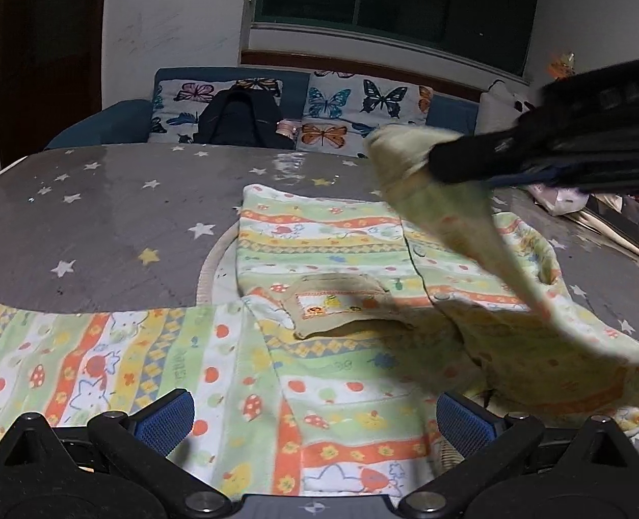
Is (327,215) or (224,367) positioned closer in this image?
(224,367)

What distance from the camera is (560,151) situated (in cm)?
9.3

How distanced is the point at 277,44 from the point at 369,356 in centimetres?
250.3

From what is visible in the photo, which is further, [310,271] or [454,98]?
[454,98]

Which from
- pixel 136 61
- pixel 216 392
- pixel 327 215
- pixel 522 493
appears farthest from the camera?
pixel 136 61

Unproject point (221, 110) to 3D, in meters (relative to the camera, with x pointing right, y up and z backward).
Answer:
(-0.374, 0.586, -1.366)

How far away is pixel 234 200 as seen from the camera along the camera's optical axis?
0.400 m

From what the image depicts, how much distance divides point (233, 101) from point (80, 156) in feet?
3.225

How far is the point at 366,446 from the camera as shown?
16.4 centimetres

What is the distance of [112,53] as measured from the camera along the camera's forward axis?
1.653 m

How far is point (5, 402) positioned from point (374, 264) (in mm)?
298

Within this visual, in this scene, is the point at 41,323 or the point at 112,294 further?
the point at 112,294

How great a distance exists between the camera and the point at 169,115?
1.589m

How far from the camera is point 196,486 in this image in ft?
0.193

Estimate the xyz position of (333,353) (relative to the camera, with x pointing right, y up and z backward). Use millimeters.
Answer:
(8, -56, -220)

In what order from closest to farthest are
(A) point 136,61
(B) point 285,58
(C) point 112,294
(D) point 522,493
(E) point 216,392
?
(D) point 522,493 < (E) point 216,392 < (C) point 112,294 < (A) point 136,61 < (B) point 285,58

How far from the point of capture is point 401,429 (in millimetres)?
177

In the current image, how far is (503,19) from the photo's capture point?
2280 millimetres

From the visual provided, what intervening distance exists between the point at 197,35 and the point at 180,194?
1781 mm

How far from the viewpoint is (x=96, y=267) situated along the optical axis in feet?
0.893

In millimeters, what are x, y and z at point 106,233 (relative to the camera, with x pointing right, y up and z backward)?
(-199, 29, -317)

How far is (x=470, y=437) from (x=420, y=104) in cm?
193.0

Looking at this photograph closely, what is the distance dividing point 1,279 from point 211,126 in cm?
125.6
